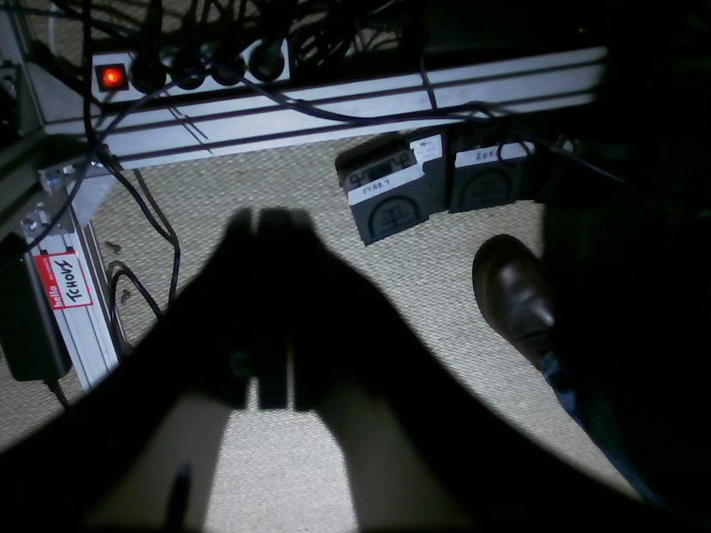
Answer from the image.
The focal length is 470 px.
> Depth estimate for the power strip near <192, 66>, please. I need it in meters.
0.463 meters, roughly.
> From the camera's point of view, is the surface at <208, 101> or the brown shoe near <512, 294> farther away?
I think the brown shoe near <512, 294>.
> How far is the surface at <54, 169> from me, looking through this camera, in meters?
It's roughly 0.428 meters from the lens.
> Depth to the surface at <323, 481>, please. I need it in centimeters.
It's 92.5 centimeters away.
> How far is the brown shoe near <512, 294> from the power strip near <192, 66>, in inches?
Around 21.6 inches, point to point.
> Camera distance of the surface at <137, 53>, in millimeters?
It's roughly 448 millimeters from the lens.
